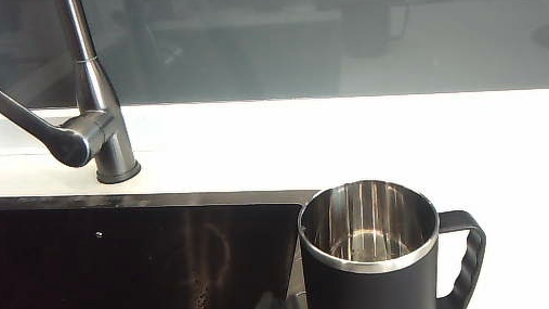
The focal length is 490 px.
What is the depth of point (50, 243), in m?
0.515
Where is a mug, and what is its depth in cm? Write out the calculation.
Position in the image: (368, 233)
Edges: (306, 292), (478, 271)
Size in pixels = √((478 - 306)² + (292 - 271)²) = 173 px
True size ≈ 11.2 cm
Depth = focal length × true size / size in pixels = 490 × 11.2 / 173 = 31.7 cm
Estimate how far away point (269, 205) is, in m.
0.498
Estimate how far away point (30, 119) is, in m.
0.476
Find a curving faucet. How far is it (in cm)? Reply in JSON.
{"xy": [96, 136], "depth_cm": 51.0}
